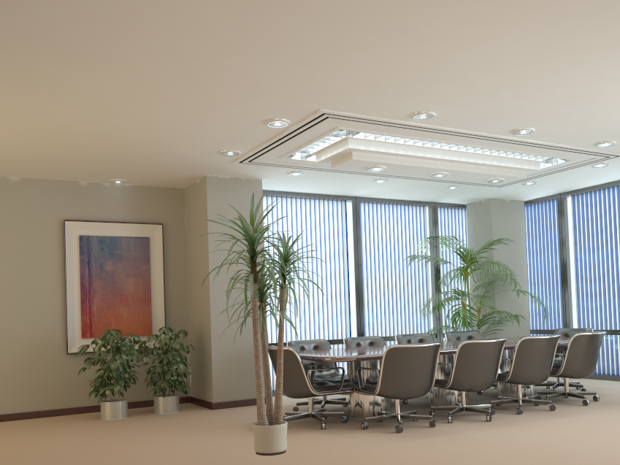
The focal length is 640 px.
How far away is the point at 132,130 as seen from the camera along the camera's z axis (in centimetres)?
647

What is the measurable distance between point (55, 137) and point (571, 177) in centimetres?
695

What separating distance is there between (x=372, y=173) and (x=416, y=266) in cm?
285

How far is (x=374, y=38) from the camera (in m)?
4.53

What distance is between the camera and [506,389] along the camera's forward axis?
26.6 ft

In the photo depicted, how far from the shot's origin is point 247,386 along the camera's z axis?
840 centimetres

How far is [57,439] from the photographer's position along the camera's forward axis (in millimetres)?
6459

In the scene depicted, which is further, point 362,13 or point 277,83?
point 277,83

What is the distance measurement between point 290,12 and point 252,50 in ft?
2.04

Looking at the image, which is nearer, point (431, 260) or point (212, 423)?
point (212, 423)

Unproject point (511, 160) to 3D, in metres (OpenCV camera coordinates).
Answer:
(2.53, -0.89, 8.15)

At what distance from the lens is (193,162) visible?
7.83 m

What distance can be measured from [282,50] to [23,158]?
4110mm

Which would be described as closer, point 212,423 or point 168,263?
point 212,423

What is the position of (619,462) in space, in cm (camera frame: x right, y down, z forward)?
(229, 169, 456)

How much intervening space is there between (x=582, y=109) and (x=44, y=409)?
7.11 m

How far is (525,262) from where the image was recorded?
11145 millimetres

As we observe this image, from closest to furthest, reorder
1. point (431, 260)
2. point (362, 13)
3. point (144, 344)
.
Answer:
1. point (362, 13)
2. point (144, 344)
3. point (431, 260)

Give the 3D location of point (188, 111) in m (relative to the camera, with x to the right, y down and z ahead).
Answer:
(-1.09, -1.08, 5.95)

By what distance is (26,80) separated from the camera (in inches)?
202

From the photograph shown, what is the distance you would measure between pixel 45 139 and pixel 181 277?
3041mm

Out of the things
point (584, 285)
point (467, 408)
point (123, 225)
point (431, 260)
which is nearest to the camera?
point (467, 408)

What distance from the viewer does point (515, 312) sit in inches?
429
